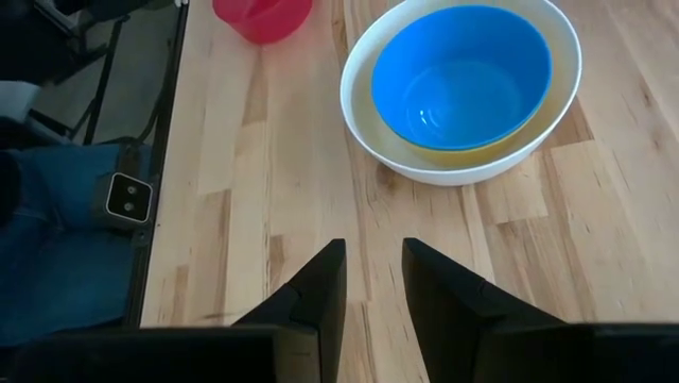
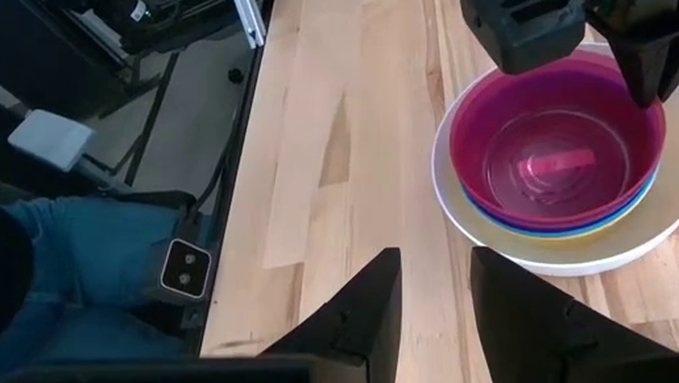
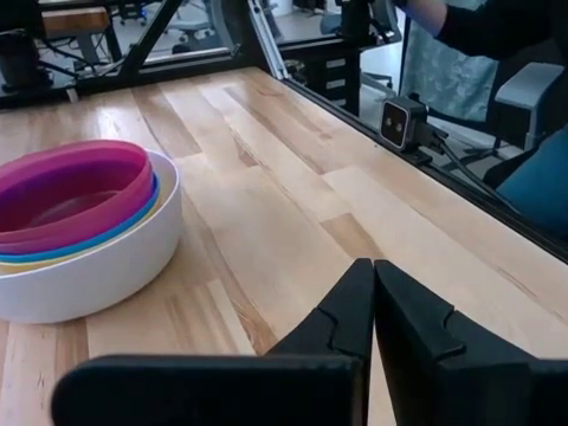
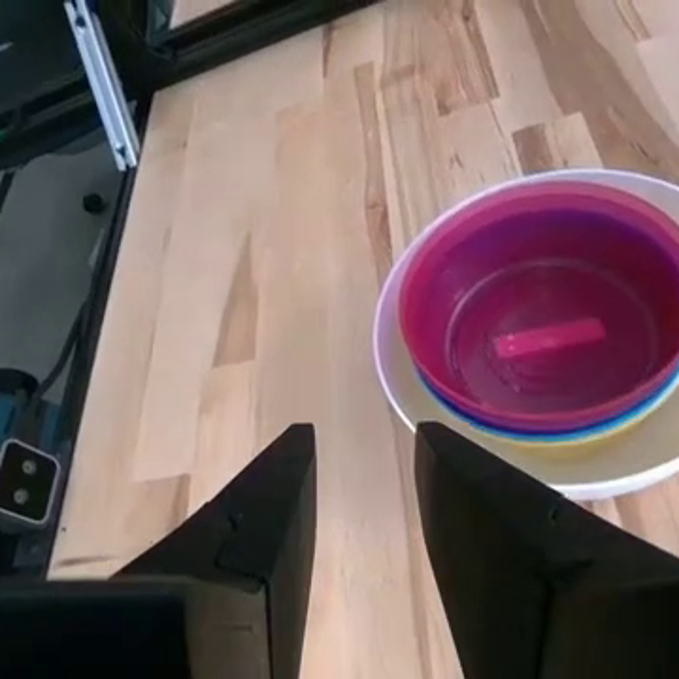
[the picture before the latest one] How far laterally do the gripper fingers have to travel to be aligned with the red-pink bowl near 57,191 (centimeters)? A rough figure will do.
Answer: 24 cm left.
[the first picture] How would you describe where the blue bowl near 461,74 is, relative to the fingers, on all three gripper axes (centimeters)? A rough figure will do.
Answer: 8 cm right; 5 cm up; 20 cm forward.
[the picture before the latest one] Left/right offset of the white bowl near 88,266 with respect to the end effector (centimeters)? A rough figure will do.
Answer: 16 cm left.
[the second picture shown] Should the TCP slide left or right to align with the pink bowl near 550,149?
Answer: Right.
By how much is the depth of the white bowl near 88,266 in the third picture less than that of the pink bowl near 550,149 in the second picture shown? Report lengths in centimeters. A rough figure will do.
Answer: 6 cm.
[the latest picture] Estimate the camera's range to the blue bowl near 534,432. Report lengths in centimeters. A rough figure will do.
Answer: 23 cm.
